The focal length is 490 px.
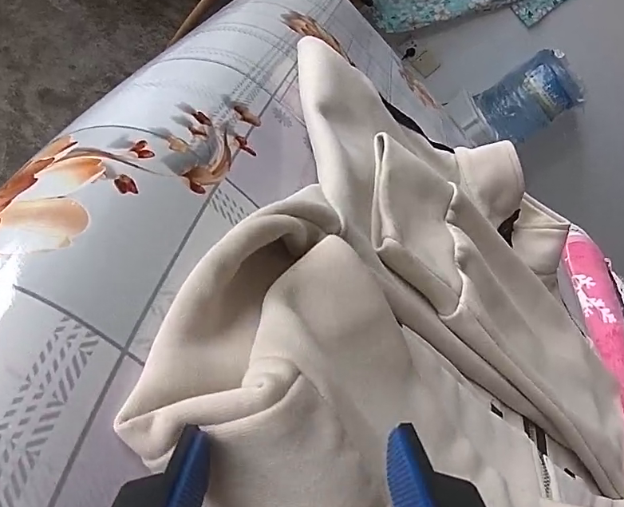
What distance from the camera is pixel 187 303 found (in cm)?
14.2

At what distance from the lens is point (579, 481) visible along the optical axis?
0.319 meters

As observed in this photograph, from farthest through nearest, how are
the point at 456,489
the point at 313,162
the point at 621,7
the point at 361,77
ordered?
the point at 621,7, the point at 361,77, the point at 313,162, the point at 456,489

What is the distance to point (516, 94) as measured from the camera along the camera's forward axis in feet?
5.432

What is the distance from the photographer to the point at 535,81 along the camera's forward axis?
1.599 meters

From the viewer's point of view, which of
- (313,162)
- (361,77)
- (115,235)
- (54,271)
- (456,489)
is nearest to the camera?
(456,489)

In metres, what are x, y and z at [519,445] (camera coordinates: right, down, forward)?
(0.125, 0.110, 0.258)

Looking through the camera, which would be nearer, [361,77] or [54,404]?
[54,404]

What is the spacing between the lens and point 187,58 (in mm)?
272

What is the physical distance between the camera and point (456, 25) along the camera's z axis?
67.07 inches

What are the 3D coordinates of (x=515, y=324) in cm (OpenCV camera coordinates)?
(15.0, 4.9, 33.6)

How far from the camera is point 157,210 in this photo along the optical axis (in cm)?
17.1

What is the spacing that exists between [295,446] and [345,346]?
55 mm

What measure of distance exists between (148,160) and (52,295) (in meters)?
0.077

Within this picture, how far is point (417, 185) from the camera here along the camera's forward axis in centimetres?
31.0

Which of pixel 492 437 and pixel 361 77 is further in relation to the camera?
pixel 361 77

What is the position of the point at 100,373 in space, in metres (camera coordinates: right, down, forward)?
(-0.058, 0.031, 0.122)

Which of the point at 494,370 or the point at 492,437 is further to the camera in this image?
the point at 494,370

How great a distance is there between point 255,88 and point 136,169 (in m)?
0.121

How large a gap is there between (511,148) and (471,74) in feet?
5.219

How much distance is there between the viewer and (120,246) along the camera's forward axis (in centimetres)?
15.2

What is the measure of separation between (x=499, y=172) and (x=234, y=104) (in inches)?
11.09

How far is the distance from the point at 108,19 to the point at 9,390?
1226 mm
